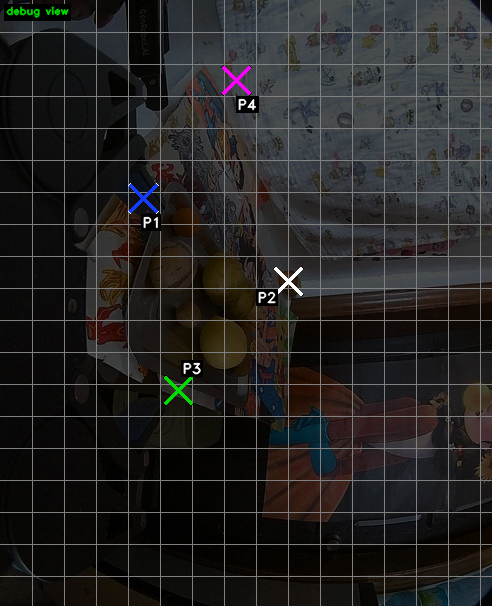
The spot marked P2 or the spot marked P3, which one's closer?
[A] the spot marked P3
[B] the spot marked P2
[A]
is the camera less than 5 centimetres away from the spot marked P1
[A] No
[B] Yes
[A]
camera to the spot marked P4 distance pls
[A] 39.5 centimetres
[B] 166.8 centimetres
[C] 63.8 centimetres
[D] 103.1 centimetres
[A]
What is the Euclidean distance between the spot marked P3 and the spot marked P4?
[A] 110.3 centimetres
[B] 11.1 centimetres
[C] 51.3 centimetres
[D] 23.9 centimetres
[C]
